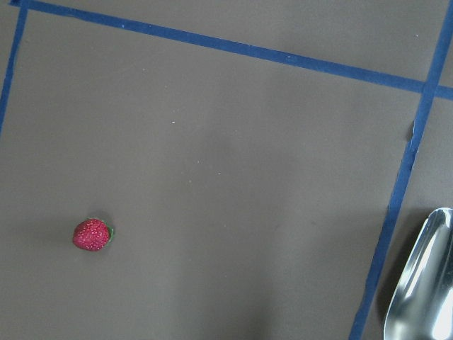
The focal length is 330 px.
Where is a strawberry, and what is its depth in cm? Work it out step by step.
Location: (93, 234)
Edge pixels: (80, 223), (103, 247)
Apparent size = sqrt((103 - 80)^2 + (247 - 223)^2) = 33 px
True size ≈ 3.1 cm
Distance = focal length * true size / apparent size = 330 * 3.1 / 33 = 31.0 cm
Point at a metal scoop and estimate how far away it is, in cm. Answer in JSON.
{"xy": [420, 309], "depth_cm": 26.7}
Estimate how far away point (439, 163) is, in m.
0.28
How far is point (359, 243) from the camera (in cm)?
29.0
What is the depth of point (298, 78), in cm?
29.4
